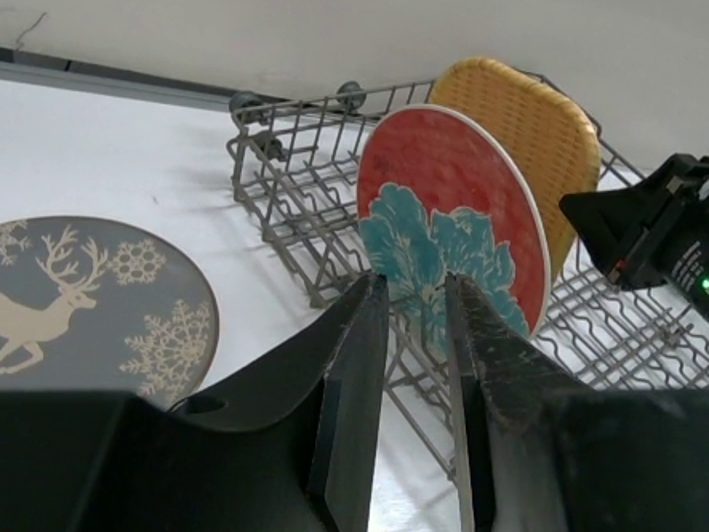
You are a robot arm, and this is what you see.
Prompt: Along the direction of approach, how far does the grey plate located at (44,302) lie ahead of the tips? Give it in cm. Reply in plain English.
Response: Along the tool axis, the grey plate located at (44,302) sits beyond the tool tip by 15.4cm.

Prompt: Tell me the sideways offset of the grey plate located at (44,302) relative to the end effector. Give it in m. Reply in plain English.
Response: In the left-right direction, the grey plate located at (44,302) is displaced from the claw by 0.279m left.

